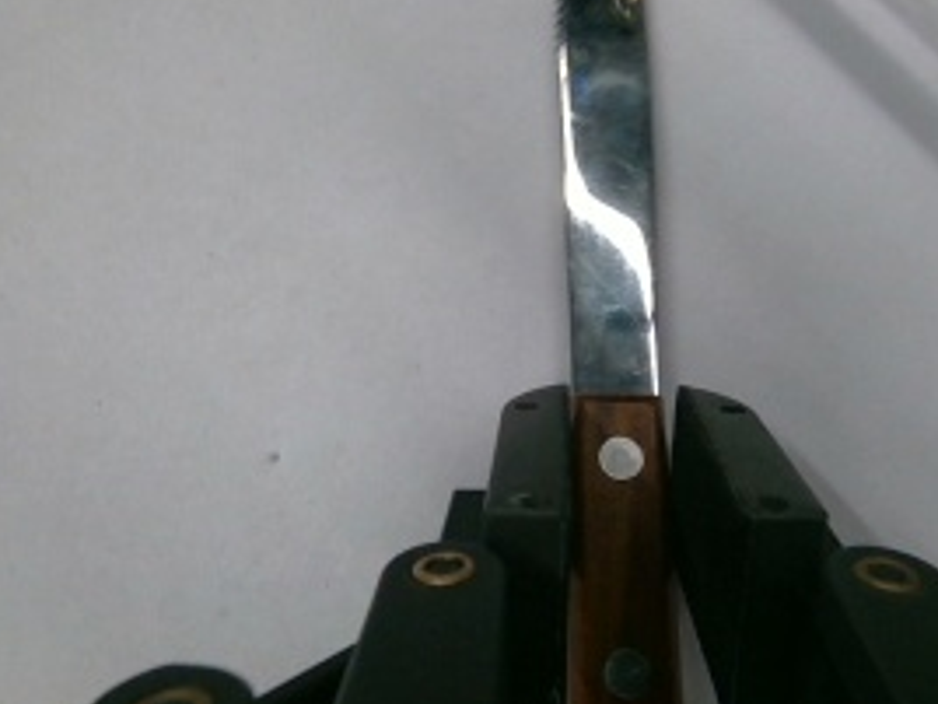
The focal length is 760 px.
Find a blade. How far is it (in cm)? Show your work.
Pixel: (600, 57)
Endpoints: (564, 185), (648, 182)
Size in pixels = sqrt((648 - 564)^2 + (185 - 182)^2) = 84 px
Real size: about 1.2 cm
Distance = focal length * real size / size in pixels = 760 * 1.2 / 84 = 10.9 cm
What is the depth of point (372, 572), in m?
0.108
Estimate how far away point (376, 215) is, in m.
0.120
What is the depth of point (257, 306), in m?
0.117
